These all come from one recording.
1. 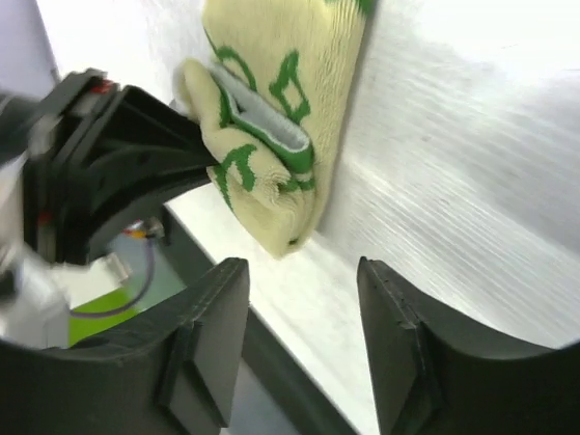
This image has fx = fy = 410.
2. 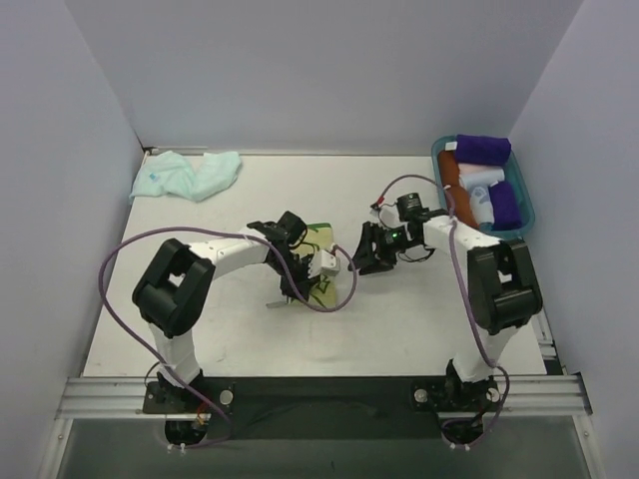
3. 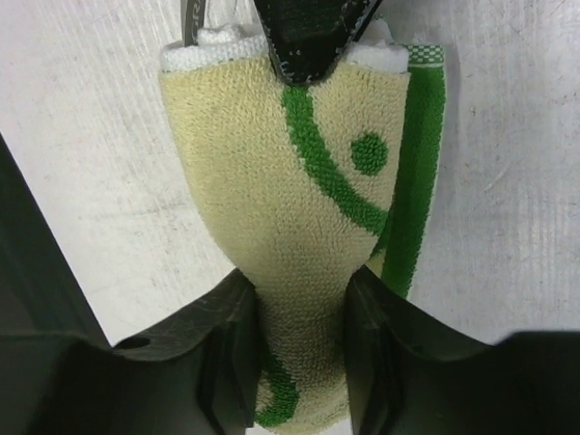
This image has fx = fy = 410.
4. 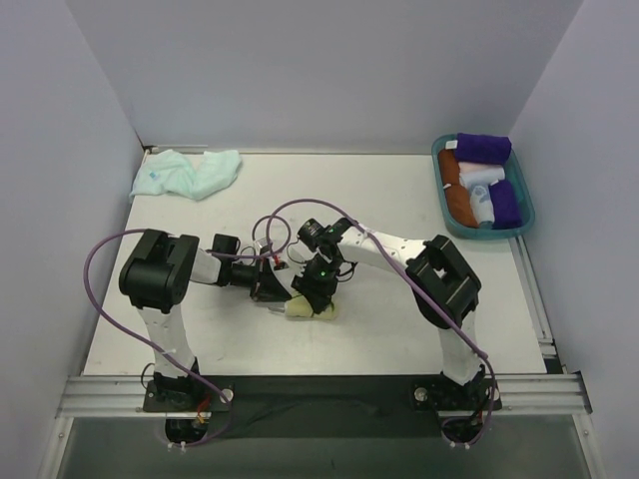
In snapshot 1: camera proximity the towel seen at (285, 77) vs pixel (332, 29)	pixel (332, 29)
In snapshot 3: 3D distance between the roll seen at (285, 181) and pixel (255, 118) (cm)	1.6
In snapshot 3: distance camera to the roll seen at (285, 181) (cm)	10.0
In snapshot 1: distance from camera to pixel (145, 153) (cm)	21.0
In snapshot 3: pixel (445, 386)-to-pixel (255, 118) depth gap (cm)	4.9
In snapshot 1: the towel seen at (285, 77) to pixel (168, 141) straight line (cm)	7.7
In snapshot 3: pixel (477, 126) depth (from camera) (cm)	12.3
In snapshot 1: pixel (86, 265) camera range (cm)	20.2
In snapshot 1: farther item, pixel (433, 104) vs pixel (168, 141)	pixel (168, 141)
